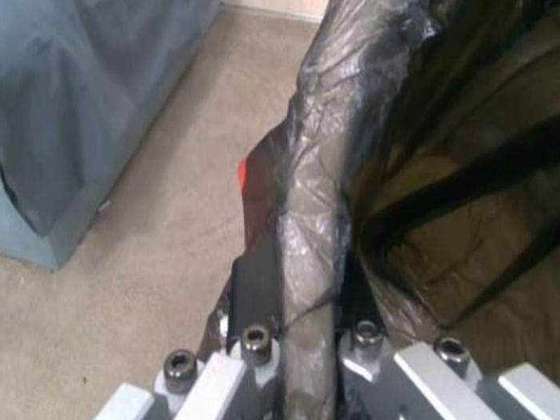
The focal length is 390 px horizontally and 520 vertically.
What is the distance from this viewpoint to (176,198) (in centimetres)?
67.4

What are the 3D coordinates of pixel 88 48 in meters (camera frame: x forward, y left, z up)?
(0.448, 0.225, 0.142)

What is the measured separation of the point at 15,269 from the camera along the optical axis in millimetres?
567

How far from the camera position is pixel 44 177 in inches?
16.42

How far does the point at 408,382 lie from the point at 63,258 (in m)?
0.609

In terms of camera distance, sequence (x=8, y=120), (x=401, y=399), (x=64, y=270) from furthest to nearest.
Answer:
(x=64, y=270) → (x=8, y=120) → (x=401, y=399)

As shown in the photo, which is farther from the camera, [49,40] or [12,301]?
[12,301]

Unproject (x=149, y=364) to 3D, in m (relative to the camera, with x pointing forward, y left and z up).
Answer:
(0.514, 0.178, -0.159)

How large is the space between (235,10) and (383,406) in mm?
1107

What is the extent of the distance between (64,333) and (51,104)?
0.251 meters

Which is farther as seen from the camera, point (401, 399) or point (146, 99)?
point (146, 99)

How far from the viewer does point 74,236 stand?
58.8 centimetres

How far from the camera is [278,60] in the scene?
0.957 meters

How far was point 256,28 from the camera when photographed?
1.044 meters

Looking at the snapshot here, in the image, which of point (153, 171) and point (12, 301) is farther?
point (153, 171)

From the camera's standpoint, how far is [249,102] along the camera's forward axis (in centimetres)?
84.7

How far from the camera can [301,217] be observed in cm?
11.4

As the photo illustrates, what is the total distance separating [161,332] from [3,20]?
0.337 metres

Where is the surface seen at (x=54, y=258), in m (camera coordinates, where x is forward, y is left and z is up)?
(0.555, 0.337, -0.055)

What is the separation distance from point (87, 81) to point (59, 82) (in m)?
0.044

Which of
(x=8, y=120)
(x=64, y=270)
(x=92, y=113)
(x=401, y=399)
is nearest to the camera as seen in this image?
(x=401, y=399)

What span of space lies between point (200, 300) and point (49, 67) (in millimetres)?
305

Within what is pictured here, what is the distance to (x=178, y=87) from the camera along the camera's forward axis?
33.97 inches
